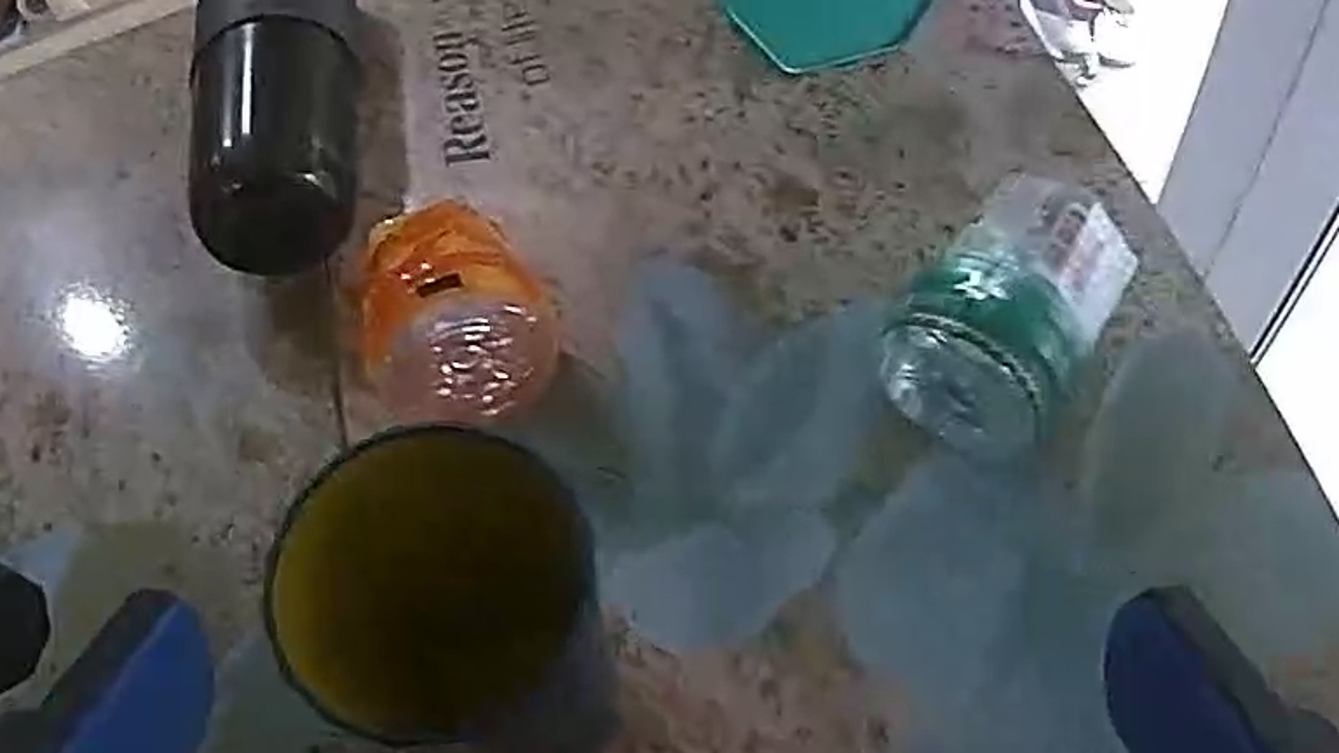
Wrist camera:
The black cylinder located at (271, 72), as compared with the green plastic bottle located at (998, 323), is found further to the left in the image.
To place the cup located at (436, 544) at the green plastic bottle located at (998, 323), the robot would have to move it horizontally to the right in the image.
Vertical direction of the cup located at (436, 544) from the black cylinder located at (271, 72) in the frame: down
Vertical direction of the green plastic bottle located at (998, 323) from the black cylinder located at (271, 72) in the frame: down
